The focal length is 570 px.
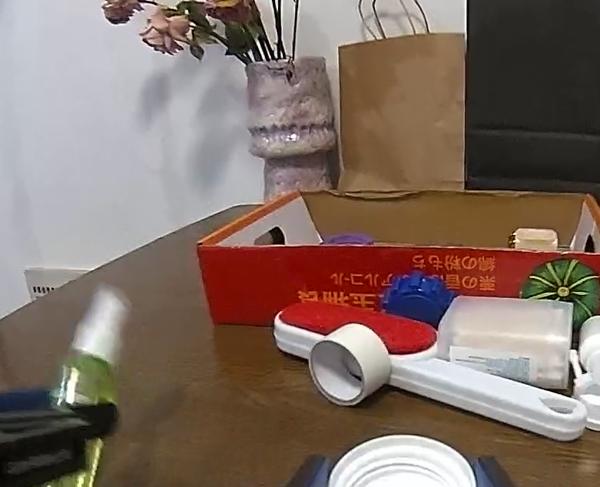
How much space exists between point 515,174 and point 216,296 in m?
0.435

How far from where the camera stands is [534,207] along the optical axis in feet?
1.885

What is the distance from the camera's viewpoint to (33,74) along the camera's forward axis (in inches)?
49.49

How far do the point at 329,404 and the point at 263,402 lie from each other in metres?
0.043

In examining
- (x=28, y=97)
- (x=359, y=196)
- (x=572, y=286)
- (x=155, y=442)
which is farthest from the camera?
(x=28, y=97)

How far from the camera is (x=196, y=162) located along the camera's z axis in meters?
1.092

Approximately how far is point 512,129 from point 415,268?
383 mm

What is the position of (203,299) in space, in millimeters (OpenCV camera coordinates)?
(-96, 54, 560)

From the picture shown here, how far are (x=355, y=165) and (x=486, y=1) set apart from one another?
1.054ft

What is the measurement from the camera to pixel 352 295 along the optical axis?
43.1 cm

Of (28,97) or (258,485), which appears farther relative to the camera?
(28,97)

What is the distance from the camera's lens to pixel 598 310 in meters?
0.362

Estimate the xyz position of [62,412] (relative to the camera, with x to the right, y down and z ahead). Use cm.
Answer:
(-9.6, 6.2, 20.5)

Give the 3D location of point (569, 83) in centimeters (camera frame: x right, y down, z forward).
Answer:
(32.5, -21.2, 64.2)

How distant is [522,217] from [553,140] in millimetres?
159

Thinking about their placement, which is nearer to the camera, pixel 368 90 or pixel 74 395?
pixel 74 395

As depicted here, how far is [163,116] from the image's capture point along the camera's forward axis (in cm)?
110.0

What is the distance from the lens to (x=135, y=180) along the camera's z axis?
1182 millimetres

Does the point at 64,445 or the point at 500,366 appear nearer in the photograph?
the point at 64,445

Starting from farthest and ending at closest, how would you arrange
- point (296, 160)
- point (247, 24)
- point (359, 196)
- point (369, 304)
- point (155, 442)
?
1. point (296, 160)
2. point (247, 24)
3. point (359, 196)
4. point (369, 304)
5. point (155, 442)

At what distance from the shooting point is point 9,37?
127.4 cm

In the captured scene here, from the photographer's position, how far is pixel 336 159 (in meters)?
0.911

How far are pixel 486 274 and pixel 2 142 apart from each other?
140.3 cm
